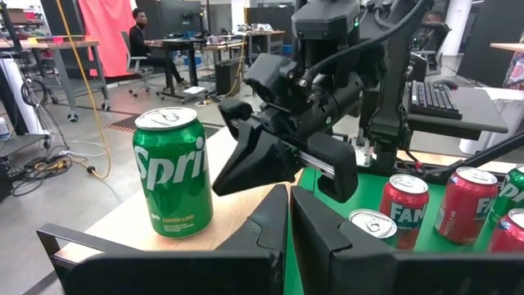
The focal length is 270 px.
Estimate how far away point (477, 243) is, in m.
0.452
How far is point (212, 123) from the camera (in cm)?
334.7
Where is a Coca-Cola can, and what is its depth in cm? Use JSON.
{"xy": [506, 242], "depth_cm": 33.1}
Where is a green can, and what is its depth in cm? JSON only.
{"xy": [169, 135], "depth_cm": 23.1}
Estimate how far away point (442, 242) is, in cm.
45.9
